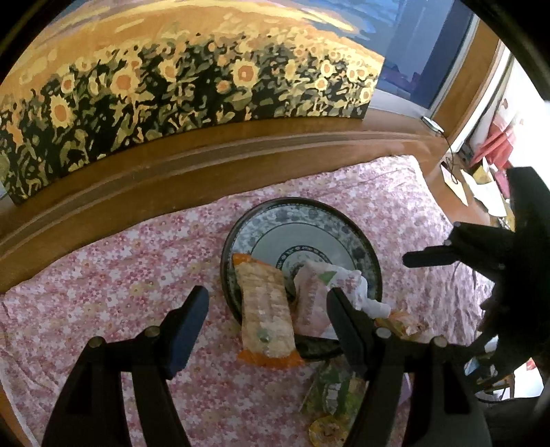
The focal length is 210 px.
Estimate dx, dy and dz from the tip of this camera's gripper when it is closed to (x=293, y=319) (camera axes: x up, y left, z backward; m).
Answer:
(-0.036, -0.023, -0.033)

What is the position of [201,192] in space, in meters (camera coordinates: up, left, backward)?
(0.041, 0.063, -0.196)

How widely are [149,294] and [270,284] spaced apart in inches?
4.37

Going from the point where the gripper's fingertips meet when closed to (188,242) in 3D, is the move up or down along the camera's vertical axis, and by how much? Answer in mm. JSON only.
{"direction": "up", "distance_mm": 26}

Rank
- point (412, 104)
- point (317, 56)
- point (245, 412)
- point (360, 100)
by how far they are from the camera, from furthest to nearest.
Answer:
point (412, 104) > point (360, 100) > point (317, 56) > point (245, 412)

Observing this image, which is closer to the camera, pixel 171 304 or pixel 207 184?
pixel 171 304

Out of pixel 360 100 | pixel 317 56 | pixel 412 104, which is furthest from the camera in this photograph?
pixel 412 104

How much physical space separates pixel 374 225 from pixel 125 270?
1.004ft

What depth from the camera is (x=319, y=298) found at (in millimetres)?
169

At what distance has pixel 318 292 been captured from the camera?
17.1cm

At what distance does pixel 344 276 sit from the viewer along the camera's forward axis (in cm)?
17.8

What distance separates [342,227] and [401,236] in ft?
0.377

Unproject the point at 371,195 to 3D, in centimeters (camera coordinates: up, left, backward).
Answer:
(6.0, -16.3, -29.3)

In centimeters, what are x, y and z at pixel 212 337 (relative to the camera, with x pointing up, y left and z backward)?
(-9.0, 4.6, -16.3)

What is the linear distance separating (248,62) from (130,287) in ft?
0.774

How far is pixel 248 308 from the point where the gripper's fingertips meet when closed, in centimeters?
3.3

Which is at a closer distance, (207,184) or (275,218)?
(207,184)

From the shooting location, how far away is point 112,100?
111mm

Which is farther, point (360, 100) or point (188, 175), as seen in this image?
point (360, 100)

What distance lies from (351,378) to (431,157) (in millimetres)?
719

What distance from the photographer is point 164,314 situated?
163mm

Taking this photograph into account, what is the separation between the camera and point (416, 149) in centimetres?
38.0

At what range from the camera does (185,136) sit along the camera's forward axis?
17.6cm

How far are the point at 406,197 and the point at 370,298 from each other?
232 mm

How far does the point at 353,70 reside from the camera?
0.641 ft

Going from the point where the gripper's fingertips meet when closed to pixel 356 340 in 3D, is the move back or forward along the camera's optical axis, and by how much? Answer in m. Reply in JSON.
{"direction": "back", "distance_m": 0.059}

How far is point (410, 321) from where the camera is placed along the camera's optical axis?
17.9 centimetres
